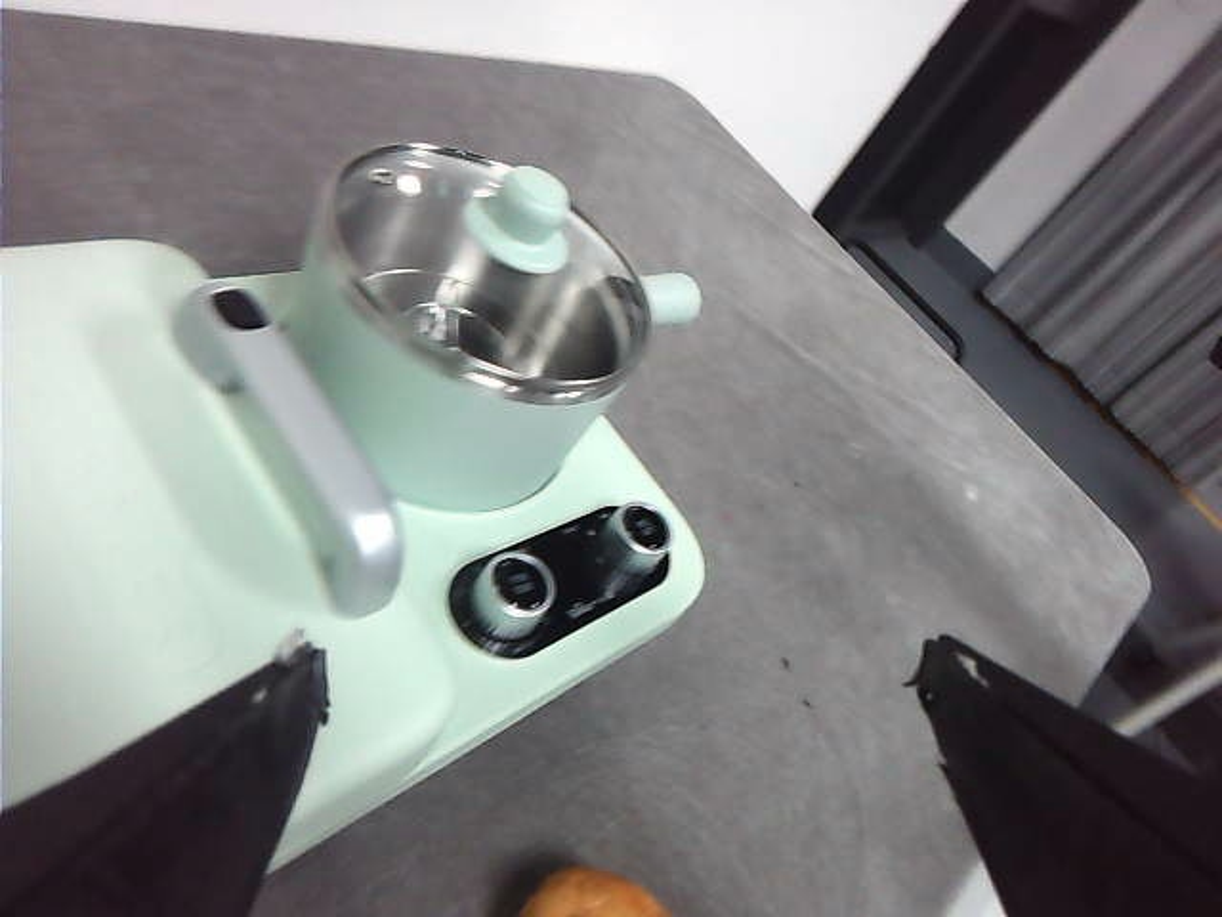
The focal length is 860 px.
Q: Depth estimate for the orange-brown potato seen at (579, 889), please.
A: about 363 millimeters
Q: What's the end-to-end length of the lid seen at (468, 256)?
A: about 155 millimeters
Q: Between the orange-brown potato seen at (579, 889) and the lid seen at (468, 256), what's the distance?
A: about 275 millimeters
